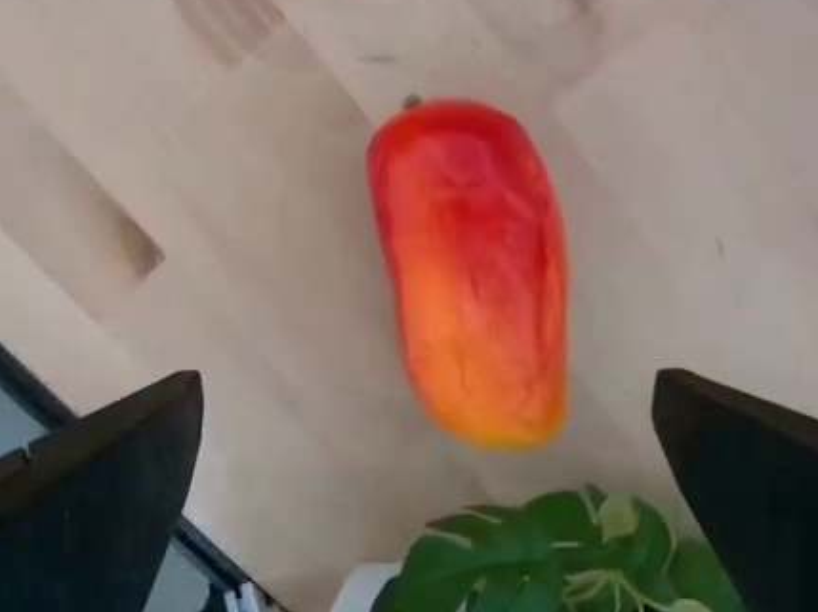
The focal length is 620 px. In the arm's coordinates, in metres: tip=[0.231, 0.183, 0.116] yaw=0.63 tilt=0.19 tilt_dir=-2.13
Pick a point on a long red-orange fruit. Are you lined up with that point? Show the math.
Long red-orange fruit: pixel (464, 197)
Going straight down, the gripper lands at: (448, 255)
Error right in the picture ≈ 0.003 m
Error up in the picture ≈ 0.015 m
Picture right, in the arm's axes = (cos(yaw), sin(yaw)) = (cos(0.63), sin(0.63)) = (0.808, 0.589)
Picture up, in the arm's axes = (-sin(yaw), cos(yaw)) = (-0.589, 0.808)
Move = error right × picture right + error up × picture up = 0.003 × (0.808, 0.589) + 0.015 × (-0.589, 0.808) = (-0.006, 0.014) m
Target = tip + move = (0.231, 0.183) + (-0.006, 0.014) = (0.225, 0.197) m
Length of the move = √((-0.006)² + 0.014²) = 0.015 m
Lined up (within 0.02 m)? 0.015 < 0.02, so yes
